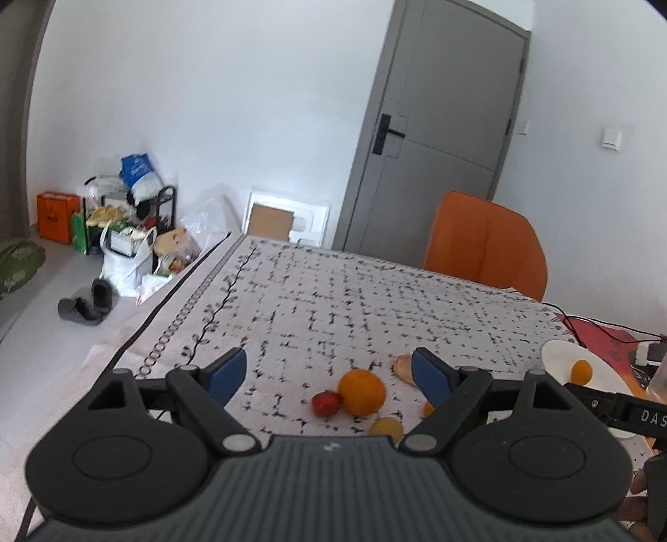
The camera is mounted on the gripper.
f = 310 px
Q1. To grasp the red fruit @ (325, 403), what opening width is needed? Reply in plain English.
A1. The red fruit @ (325, 403) has a width of 2.3 cm.

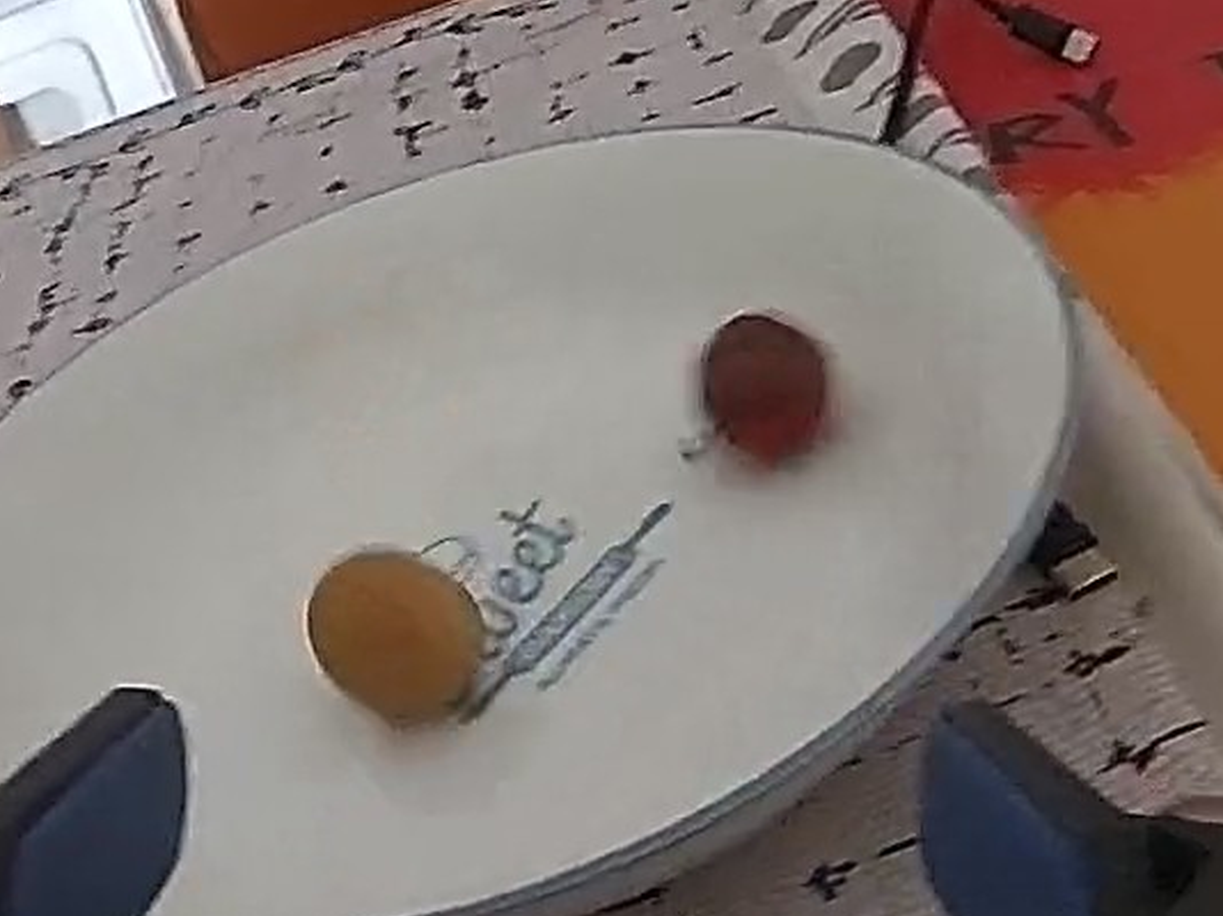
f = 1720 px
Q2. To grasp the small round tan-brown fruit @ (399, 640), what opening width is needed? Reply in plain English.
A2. The small round tan-brown fruit @ (399, 640) has a width of 2.9 cm.

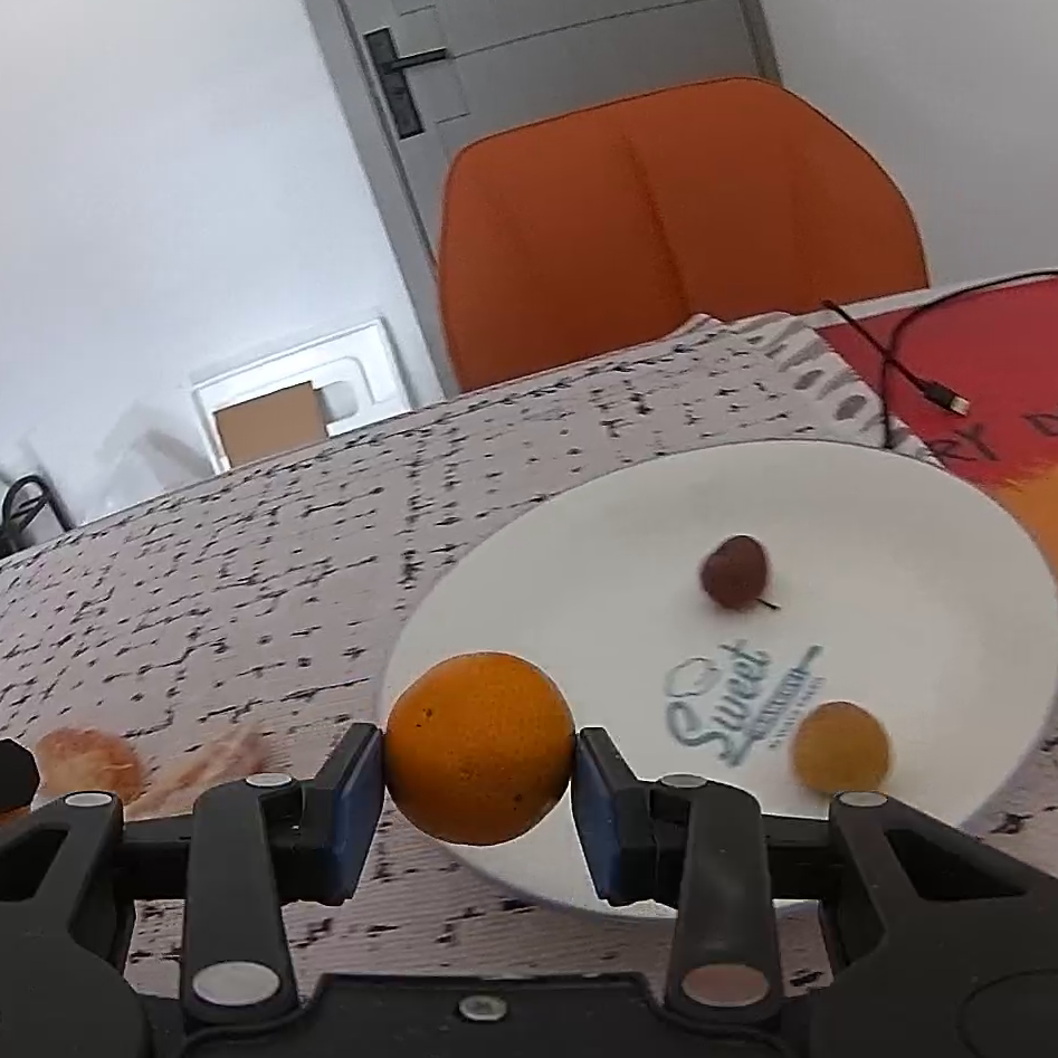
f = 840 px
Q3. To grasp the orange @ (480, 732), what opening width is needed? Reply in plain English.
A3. The orange @ (480, 732) has a width of 2.8 cm.

